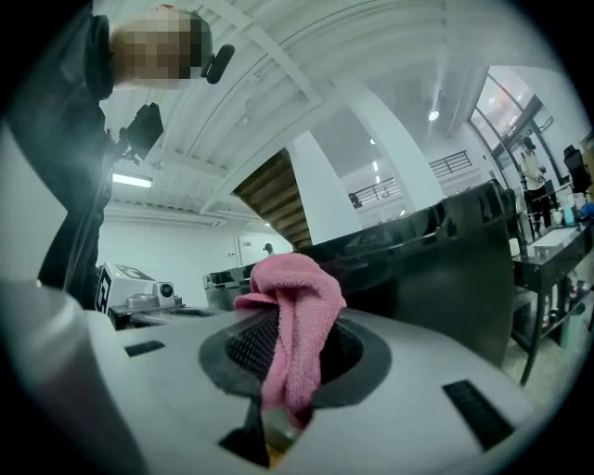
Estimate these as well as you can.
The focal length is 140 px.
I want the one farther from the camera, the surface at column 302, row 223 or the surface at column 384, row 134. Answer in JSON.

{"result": "surface at column 302, row 223"}

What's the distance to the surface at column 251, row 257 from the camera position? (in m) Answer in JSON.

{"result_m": 4.02}

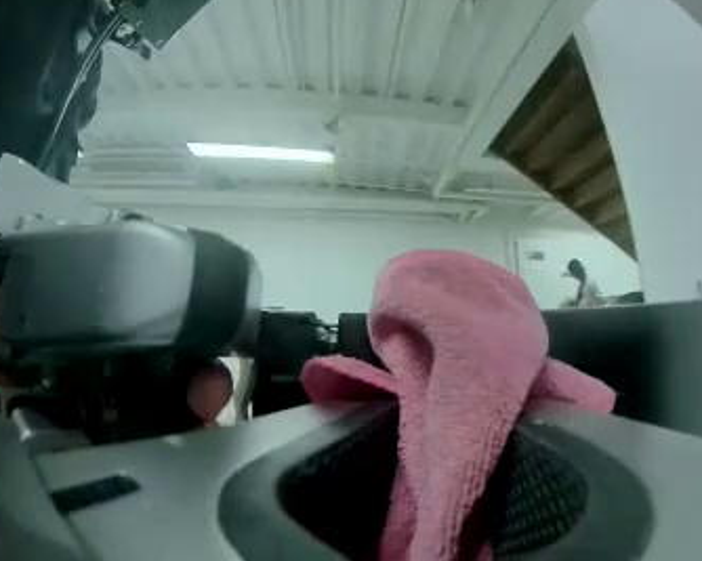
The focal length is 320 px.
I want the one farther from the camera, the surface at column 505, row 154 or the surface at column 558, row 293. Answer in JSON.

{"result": "surface at column 558, row 293"}

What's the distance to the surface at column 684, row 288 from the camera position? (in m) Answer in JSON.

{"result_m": 0.78}

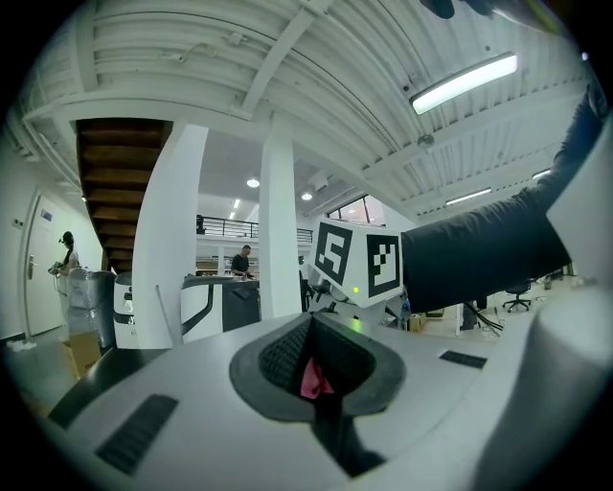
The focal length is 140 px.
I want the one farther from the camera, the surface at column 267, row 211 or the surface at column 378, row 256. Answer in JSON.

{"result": "surface at column 267, row 211"}

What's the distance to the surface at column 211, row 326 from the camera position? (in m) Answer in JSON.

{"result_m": 0.93}

